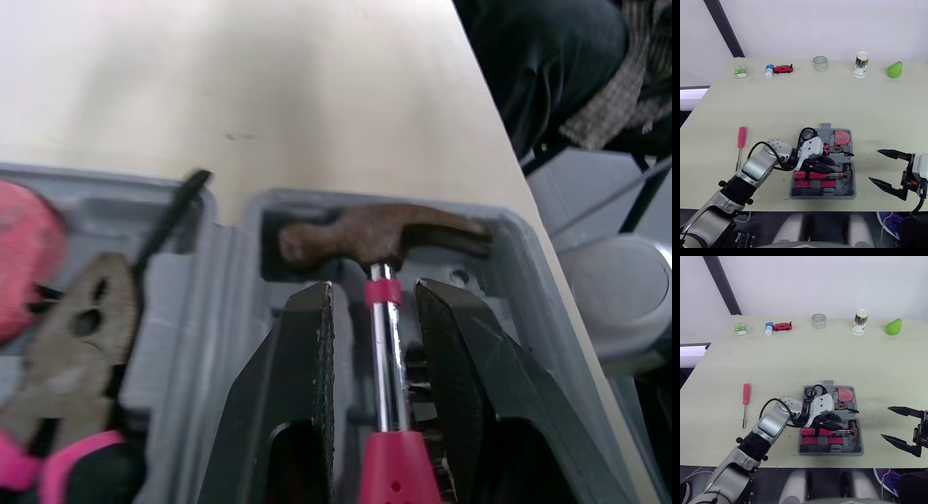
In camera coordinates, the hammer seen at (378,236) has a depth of 0.144 meters.
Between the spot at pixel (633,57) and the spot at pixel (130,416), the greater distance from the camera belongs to the spot at pixel (633,57).
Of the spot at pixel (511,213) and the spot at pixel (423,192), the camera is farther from the spot at pixel (423,192).
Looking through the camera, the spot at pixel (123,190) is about 0.154 meters away.
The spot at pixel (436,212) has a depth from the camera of 0.149 meters.
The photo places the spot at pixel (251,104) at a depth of 0.215 meters.
